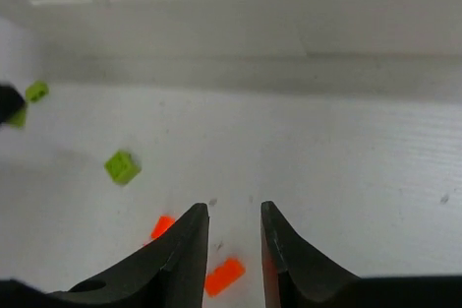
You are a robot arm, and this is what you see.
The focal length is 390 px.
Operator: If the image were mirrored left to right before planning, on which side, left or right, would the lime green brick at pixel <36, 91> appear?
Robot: right
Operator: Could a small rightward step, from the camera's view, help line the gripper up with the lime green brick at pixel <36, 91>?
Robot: no
